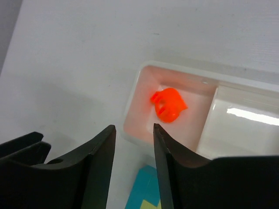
How long would a straight line from the tray near (132, 105) to the orange lego near (169, 105) be in inches? Roughly is fine.
2 inches
Please compare the tray near (132, 105) and the spot at pixel (85, 72) and say which is nearer to the camera.
The tray near (132, 105)
Are the camera and the orange lego near (169, 105) separated by more than 5.1 inches?
Yes
How distant is the spot at pixel (85, 72) from the spot at pixel (87, 172) in inches? Roughly is fine.
11 inches
Guess how far the spot at pixel (87, 172) is from the lens. In inches, please. Roughly is fine.
3 inches
Could you check which is nearer to the camera, the spot at pixel (76, 135) or the spot at pixel (12, 24)?
The spot at pixel (76, 135)
Say how far the spot at pixel (136, 131) is from the spot at pixel (12, 24). In inches, please. Roughly is fine.
18 inches
closest to cam between the spot at pixel (136, 131) and the spot at pixel (49, 26)?
The spot at pixel (136, 131)
